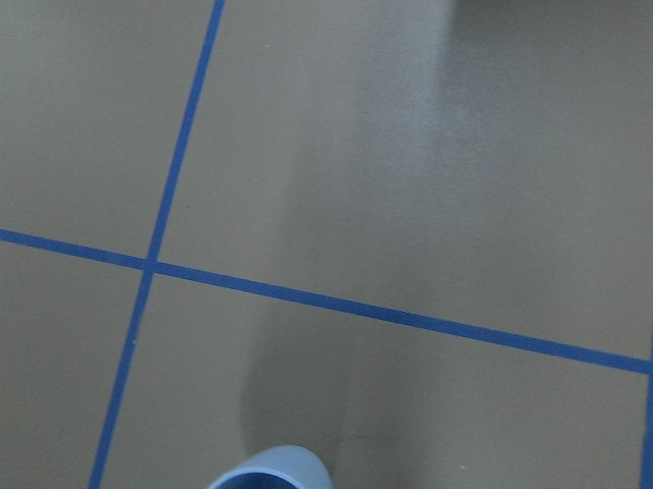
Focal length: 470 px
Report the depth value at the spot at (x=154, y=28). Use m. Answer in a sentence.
Along the camera's viewing axis, the spot at (x=154, y=28) is 0.439 metres out.
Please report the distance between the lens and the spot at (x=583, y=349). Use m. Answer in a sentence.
The distance between the lens and the spot at (x=583, y=349) is 0.360 metres.
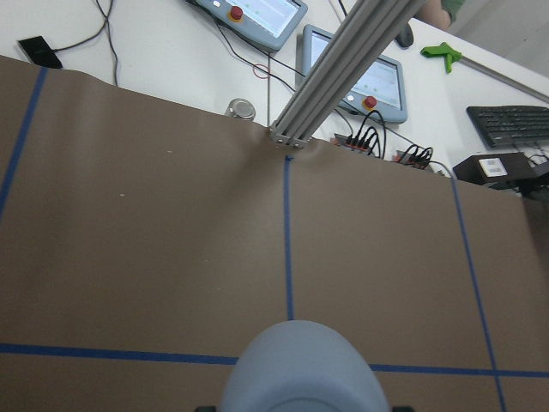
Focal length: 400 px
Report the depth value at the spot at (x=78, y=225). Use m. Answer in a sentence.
Along the camera's viewing axis, the spot at (x=78, y=225) is 0.527 metres out.
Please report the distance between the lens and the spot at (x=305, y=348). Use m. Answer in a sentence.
The distance between the lens and the spot at (x=305, y=348) is 0.165 metres.
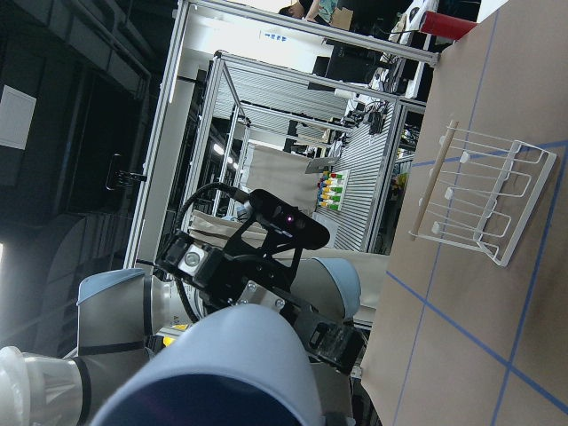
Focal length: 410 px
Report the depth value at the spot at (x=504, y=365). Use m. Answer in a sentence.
Along the camera's viewing axis, the spot at (x=504, y=365) is 0.730 metres out.
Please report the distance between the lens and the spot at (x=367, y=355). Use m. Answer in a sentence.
The distance between the lens and the spot at (x=367, y=355) is 1.509 metres.
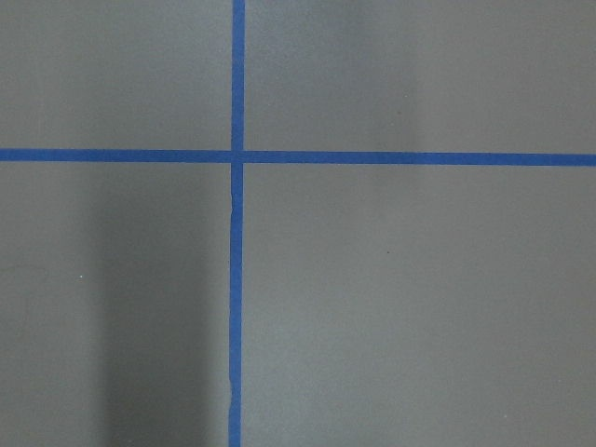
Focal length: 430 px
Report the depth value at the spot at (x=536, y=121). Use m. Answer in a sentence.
Along the camera's viewing axis, the spot at (x=536, y=121) is 0.362 metres out.
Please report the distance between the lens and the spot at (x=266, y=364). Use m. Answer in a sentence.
The distance between the lens and the spot at (x=266, y=364) is 0.356 metres.
